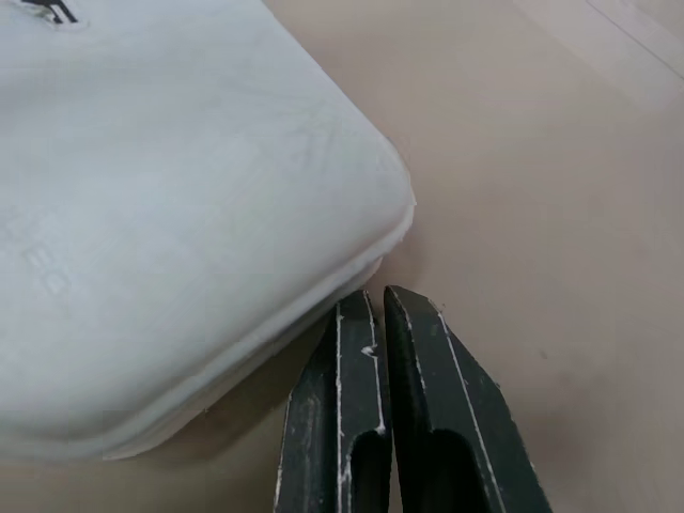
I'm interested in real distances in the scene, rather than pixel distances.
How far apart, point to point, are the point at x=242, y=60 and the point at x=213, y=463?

I'd say 3.2 inches.

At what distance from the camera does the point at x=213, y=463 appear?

I'd estimate 3.2 inches.

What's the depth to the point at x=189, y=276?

The camera is 2.5 inches from the point at x=189, y=276.

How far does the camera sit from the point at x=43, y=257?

2.5 inches or so.

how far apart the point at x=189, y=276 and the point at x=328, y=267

I get 0.9 inches.

